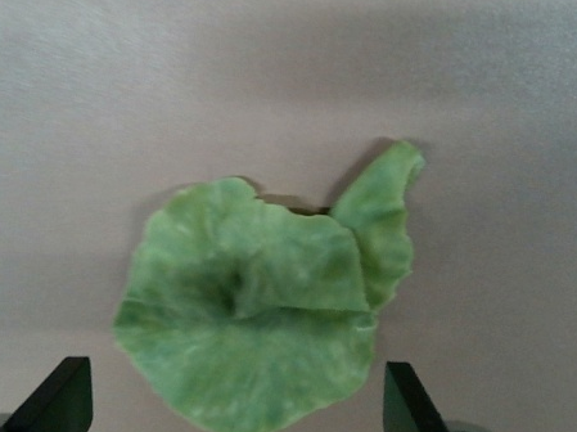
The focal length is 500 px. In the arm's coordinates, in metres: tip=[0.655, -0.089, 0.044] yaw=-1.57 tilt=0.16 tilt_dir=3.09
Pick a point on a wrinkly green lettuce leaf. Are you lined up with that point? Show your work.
Wrinkly green lettuce leaf: pixel (247, 319)
Where the gripper would land: (245, 321)
Gap right in the image ≈ 0.001 m
Gap up in the image ≈ 0.000 m
Image right, in the arm's axes = (cos(yaw), sin(yaw)) = (cos(-1.57), sin(-1.57)) = (0.001, -1.000)
Image up, in the arm's axes = (-sin(yaw), cos(yaw)) = (1.000, 0.001)
Move = gap right · image right + gap up · image up = 0.001 · (0.001, -1.000) + 0.000 · (1.000, 0.001) = (0.000, -0.001) m
Goal = tip + move = (0.655, -0.089) + (0.000, -0.001) = (0.655, -0.090) m
Distance to move = √(0.000² + (-0.001)²) = 0.001 m
Lined up (within 0.02 m)? 0.001 < 0.02, so yes
